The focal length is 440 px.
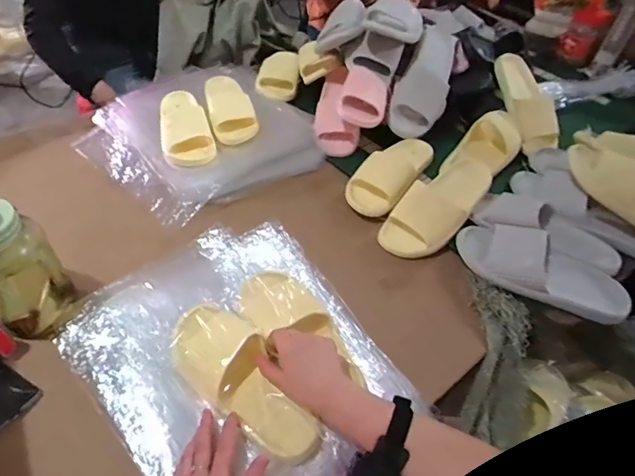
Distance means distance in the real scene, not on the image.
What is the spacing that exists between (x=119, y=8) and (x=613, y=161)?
125.9cm

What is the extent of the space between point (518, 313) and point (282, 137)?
0.596 meters

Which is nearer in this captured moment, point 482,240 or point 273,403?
point 273,403

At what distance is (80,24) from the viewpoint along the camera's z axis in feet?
3.895

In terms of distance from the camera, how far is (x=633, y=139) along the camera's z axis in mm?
894

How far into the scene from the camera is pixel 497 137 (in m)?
0.944

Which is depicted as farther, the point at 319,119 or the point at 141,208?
the point at 319,119

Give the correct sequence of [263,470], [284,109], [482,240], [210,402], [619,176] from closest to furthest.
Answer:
[263,470] → [210,402] → [482,240] → [619,176] → [284,109]

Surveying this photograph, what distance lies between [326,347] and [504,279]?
0.342 meters

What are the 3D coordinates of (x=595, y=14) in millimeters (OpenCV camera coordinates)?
(844, -678, 1360)

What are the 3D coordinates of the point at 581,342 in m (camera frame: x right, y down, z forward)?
(0.547, 0.217, 0.929)

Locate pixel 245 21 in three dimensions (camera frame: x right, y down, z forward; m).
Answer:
(-0.202, -0.602, 1.206)

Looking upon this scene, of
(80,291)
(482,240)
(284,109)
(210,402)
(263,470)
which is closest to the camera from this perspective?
(263,470)

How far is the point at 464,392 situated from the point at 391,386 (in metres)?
0.151

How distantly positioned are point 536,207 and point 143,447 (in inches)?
28.65

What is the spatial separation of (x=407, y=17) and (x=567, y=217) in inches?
20.48

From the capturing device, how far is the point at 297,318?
24.26 inches

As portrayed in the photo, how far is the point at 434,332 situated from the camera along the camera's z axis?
75.9cm

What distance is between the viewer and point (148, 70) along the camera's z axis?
4.185ft

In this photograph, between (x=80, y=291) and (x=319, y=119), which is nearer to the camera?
(x=80, y=291)

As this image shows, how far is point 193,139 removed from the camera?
87.0cm

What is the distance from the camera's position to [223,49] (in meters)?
1.191

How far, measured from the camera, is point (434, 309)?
759 millimetres
